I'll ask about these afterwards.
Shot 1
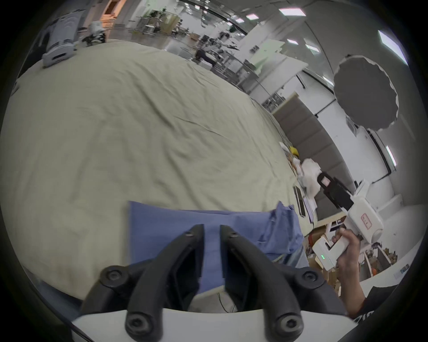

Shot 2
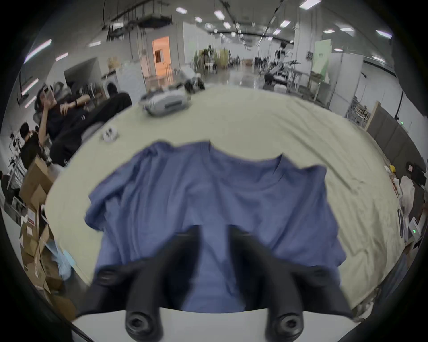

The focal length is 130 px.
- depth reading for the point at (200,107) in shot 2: 19.9 inches
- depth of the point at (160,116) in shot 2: 18.7 inches
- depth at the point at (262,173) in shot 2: 10.1 inches
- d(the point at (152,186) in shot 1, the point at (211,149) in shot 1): 6.8 inches
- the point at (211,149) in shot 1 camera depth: 12.2 inches
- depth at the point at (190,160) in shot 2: 11.6 inches
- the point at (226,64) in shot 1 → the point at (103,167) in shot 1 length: 174.9 inches
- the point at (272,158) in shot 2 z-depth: 11.5 inches
